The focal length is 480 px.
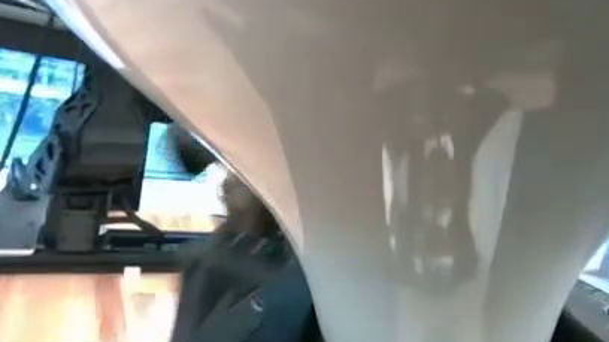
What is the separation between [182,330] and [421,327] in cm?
17.9

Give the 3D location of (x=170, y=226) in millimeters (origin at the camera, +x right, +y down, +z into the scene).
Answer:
(-159, 67, 607)

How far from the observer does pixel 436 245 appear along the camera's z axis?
54 millimetres

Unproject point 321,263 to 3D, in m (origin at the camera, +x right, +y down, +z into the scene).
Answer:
(0.002, 0.012, 0.063)

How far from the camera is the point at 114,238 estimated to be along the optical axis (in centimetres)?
55.4

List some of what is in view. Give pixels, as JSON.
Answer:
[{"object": "bulb", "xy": [433, 121]}]

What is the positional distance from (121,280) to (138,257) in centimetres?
3.1

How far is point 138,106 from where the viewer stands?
0.496 meters

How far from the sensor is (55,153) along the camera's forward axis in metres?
0.477

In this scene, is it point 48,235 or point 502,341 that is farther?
point 48,235

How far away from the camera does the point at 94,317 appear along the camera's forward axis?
453 millimetres

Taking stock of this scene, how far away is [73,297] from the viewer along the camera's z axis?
0.480 metres

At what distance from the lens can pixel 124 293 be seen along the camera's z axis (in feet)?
1.634

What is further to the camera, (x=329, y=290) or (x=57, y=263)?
(x=57, y=263)

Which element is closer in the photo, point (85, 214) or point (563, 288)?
point (563, 288)

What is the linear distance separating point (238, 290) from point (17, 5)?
0.725m

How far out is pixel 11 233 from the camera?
20.36 inches

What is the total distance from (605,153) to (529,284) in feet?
0.061
